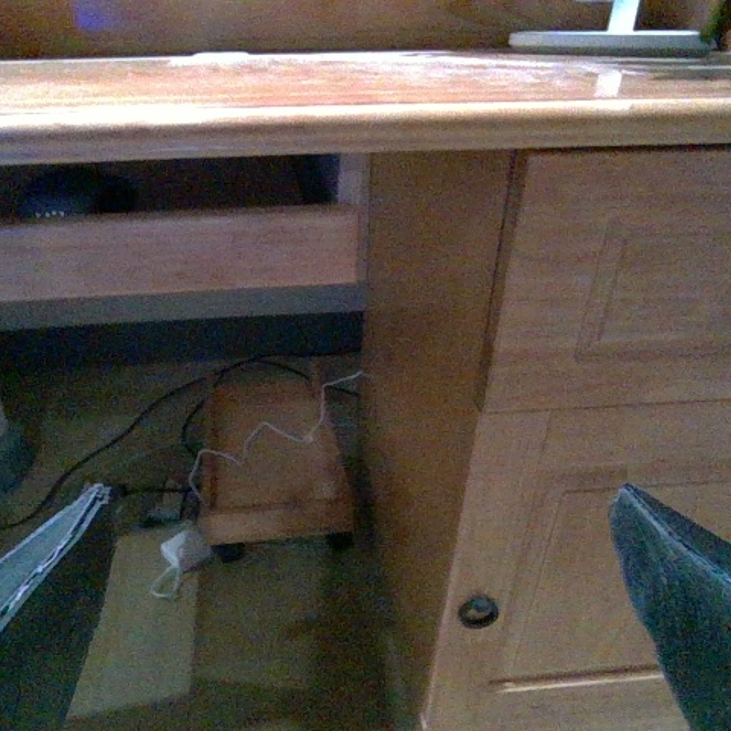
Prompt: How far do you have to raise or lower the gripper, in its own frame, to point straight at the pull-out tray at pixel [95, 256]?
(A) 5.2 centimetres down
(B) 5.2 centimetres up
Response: A

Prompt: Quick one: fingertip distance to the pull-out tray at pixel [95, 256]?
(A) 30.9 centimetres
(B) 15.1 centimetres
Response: A

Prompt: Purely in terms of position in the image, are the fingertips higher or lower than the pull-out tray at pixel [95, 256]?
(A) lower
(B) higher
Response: A

